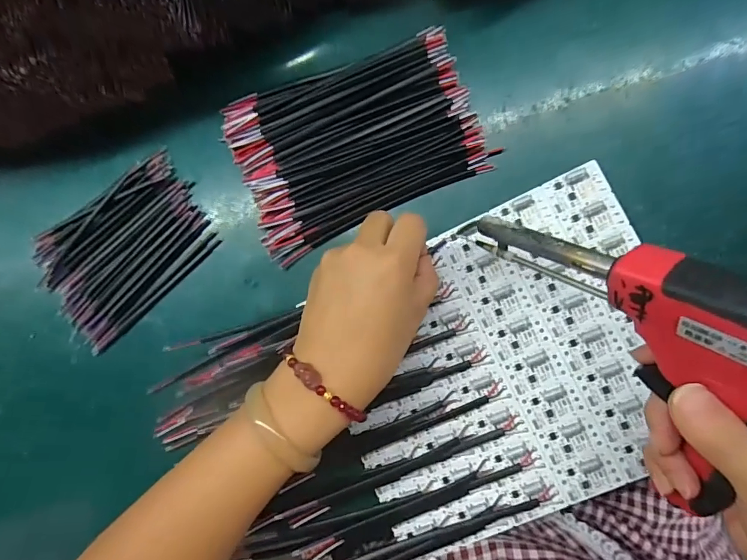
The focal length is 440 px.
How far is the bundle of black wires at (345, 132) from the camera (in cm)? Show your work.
Endpoints: (249, 190), (465, 86)
True size ≈ 17.9 cm
Apparent size = √((465 - 249)² + (190 - 86)²) = 240 px
Depth = focal length · true size / apparent size = 440 · 17.9 / 240 = 32.8 cm
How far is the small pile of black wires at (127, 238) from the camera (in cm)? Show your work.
Endpoints: (48, 289), (194, 184)
True size ≈ 15.0 cm
Apparent size = √((194 - 48)² + (289 - 184)²) = 180 px
Depth = focal length · true size / apparent size = 440 · 15.0 / 180 = 36.7 cm
